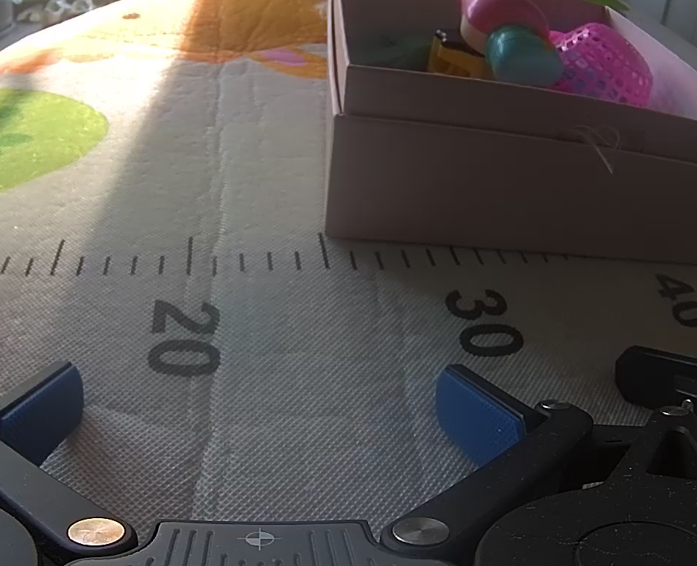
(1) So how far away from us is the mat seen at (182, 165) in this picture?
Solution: Around 0.218 m.
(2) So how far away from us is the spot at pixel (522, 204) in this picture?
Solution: Around 0.185 m.
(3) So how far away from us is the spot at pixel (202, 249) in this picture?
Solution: Around 0.179 m.
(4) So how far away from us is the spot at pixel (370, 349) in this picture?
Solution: Around 0.158 m.
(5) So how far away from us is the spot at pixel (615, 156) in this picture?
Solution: Around 0.171 m.
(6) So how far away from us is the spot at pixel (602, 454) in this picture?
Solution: Around 0.092 m.
